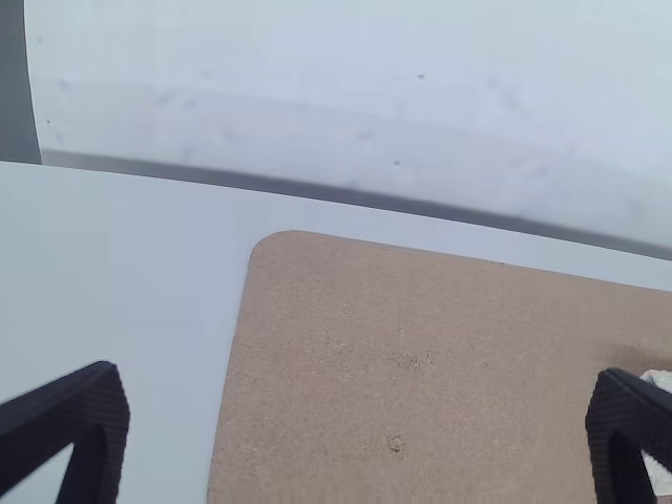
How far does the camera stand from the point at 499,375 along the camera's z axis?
43.2 centimetres

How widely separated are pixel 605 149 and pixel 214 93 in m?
0.473

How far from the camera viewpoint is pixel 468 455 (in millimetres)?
381

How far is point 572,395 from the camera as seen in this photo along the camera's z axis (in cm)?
43.1

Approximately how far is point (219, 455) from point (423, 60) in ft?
1.454

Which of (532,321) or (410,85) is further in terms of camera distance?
(410,85)

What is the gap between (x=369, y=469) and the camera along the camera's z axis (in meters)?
0.362

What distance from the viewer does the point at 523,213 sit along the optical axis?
73.3 cm

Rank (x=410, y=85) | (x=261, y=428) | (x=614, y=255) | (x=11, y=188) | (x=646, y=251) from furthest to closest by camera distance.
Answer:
1. (x=646, y=251)
2. (x=410, y=85)
3. (x=614, y=255)
4. (x=11, y=188)
5. (x=261, y=428)

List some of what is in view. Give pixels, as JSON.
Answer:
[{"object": "towel", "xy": [659, 475]}]

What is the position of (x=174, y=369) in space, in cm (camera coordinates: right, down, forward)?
(-13.2, 7.5, 38.3)

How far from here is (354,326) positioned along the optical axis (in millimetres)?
439

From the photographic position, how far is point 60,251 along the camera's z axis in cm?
42.7

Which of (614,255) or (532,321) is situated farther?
(614,255)

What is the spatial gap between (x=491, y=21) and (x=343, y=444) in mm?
432

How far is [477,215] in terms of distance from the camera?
742 mm

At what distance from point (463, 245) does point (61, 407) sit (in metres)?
0.471

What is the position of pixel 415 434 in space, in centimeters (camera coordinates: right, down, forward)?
(3.7, 11.9, 38.5)
